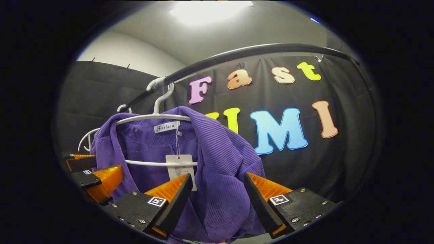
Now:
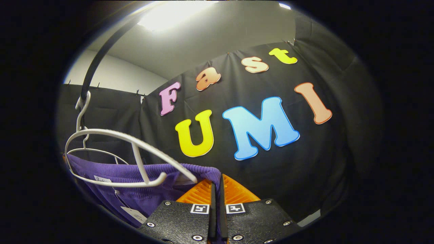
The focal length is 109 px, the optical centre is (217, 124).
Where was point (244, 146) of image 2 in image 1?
[263, 144]
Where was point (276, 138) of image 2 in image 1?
[289, 142]
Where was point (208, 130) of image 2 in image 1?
[234, 125]
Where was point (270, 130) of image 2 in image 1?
[285, 135]
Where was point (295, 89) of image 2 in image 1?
[313, 105]
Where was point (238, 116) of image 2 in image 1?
[263, 118]
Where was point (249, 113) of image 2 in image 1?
[272, 117]
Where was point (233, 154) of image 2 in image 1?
[253, 148]
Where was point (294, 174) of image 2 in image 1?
[296, 174]
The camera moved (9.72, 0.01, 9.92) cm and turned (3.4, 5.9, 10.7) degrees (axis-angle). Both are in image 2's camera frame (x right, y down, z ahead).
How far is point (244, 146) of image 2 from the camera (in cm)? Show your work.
Match in image 1: (263, 144)
Lens distortion: too large to triangulate
Depth: about 50.7 cm
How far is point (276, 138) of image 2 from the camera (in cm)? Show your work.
Match in image 1: (289, 142)
Lens distortion: too large to triangulate
Depth: about 45.6 cm
